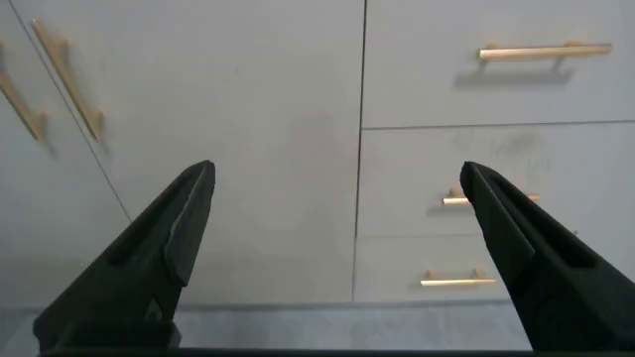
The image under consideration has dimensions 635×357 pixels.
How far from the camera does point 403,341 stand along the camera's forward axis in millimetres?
764

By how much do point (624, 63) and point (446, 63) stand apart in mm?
229

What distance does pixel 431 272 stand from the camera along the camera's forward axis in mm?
726

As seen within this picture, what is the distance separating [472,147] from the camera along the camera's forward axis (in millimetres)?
506

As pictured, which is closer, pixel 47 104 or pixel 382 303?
pixel 47 104

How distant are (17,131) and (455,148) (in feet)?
2.390

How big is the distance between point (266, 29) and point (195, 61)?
0.359ft

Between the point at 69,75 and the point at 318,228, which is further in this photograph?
the point at 318,228

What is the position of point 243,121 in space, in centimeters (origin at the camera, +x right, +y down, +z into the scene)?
(-11.0, -8.6, 49.2)

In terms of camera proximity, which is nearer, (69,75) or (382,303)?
(69,75)

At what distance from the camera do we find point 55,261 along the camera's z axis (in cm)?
76.6

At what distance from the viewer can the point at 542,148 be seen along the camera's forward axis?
1.652ft

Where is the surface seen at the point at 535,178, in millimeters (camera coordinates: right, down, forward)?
(372, 2, 543)

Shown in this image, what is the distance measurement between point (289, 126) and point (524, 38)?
331 mm

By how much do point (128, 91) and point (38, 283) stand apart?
0.689 metres

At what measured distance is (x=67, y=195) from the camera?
0.634 m

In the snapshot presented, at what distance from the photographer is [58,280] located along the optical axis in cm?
81.8

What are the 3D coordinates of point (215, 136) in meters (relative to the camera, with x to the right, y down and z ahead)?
(-0.159, -0.066, 0.512)

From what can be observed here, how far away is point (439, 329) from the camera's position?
2.547 ft

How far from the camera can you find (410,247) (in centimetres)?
67.1

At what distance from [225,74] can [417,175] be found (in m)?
0.341
